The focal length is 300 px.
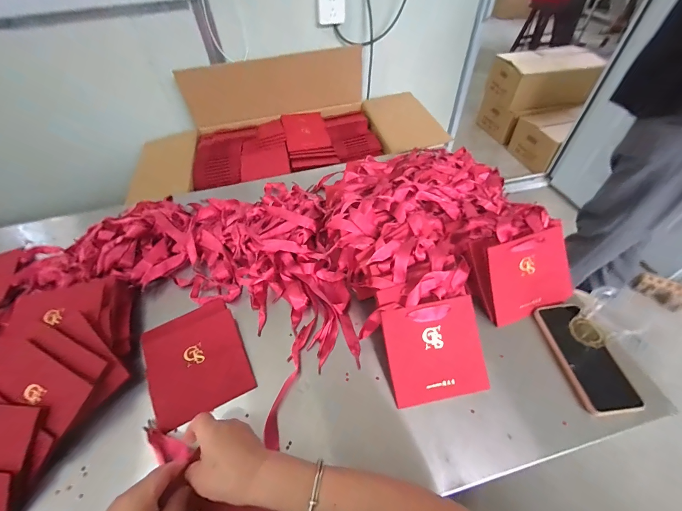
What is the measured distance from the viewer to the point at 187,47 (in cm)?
106.9

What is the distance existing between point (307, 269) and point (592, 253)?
3.519ft

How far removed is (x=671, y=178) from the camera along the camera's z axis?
0.796 m

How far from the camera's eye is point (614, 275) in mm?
1216

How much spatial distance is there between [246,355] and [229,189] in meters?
0.470

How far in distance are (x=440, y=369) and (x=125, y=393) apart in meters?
0.474

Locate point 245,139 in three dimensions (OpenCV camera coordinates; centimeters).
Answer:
(-30.8, -37.2, 97.6)

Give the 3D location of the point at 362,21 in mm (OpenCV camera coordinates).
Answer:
(74, -792, 1025)

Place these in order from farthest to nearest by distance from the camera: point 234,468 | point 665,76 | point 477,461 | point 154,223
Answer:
point 665,76, point 154,223, point 477,461, point 234,468

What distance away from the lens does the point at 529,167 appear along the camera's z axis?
2112mm

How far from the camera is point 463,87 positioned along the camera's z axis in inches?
52.18

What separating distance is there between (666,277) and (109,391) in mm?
2087

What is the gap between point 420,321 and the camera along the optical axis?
0.450 metres

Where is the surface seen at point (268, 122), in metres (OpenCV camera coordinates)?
(-0.251, -0.460, 1.046)

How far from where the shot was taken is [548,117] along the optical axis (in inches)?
74.85

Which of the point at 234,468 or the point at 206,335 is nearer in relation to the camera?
the point at 234,468

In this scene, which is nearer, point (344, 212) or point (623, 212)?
point (344, 212)

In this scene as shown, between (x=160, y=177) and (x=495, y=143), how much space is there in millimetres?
2317

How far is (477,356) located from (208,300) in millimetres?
463

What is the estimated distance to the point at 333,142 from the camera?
0.974m

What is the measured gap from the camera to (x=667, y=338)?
4.391ft

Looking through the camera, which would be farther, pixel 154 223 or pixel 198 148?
pixel 198 148

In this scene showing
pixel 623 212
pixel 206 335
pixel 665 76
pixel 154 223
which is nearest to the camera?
pixel 206 335
